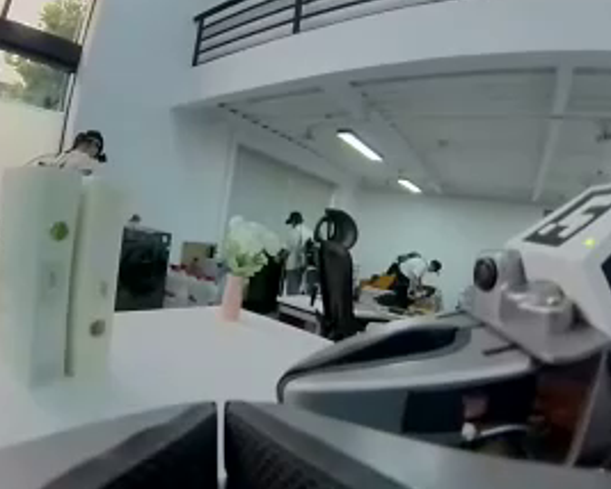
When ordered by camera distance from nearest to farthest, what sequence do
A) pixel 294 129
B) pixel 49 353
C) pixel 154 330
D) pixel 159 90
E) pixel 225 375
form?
pixel 49 353 < pixel 225 375 < pixel 154 330 < pixel 159 90 < pixel 294 129

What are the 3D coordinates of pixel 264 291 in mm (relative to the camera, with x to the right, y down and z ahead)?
(-605, 713, 5165)

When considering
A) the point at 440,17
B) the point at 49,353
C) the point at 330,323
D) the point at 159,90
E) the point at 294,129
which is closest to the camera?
the point at 49,353

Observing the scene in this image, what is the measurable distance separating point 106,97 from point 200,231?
2114 millimetres

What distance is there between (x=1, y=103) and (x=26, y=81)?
37.0 centimetres

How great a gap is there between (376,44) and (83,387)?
9.259 feet

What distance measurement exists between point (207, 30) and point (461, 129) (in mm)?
3305

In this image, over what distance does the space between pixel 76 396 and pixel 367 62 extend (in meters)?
2.78

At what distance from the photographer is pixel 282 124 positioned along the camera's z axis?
4.95 m

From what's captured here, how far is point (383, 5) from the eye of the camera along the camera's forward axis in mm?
2617

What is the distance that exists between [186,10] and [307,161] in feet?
10.89

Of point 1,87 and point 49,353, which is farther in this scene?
point 1,87

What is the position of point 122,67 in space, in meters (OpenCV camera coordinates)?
(-1.942, -2.004, 3.167)

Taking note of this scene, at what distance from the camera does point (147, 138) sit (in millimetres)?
3586

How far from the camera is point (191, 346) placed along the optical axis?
27.14 inches

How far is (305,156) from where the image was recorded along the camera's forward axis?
621.2 centimetres

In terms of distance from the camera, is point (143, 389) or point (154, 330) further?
point (154, 330)

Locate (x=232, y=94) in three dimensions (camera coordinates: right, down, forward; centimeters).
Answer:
(-71.4, -157.4, 335.1)

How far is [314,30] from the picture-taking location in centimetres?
274.1

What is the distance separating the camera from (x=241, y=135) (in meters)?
4.88

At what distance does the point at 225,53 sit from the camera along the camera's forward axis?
3625mm

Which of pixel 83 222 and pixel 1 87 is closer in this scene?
pixel 83 222

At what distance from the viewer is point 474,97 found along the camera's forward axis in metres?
3.12
